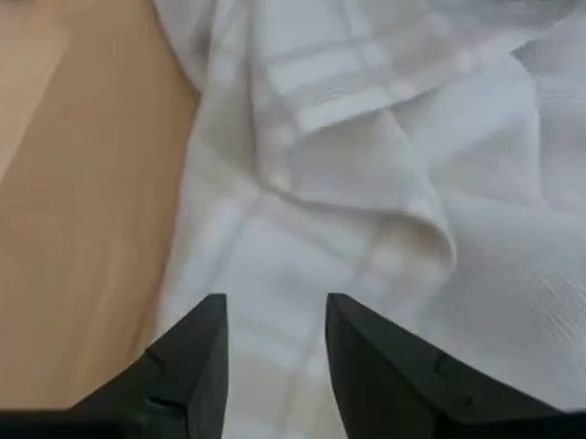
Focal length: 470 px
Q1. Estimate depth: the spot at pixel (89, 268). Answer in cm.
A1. 15.8

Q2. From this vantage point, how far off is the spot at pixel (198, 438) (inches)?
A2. 2.6

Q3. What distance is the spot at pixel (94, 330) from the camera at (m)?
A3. 0.153

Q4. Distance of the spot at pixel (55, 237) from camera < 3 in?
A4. no

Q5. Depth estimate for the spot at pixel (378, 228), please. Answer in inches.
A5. 6.8

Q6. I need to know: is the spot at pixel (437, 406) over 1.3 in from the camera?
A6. yes

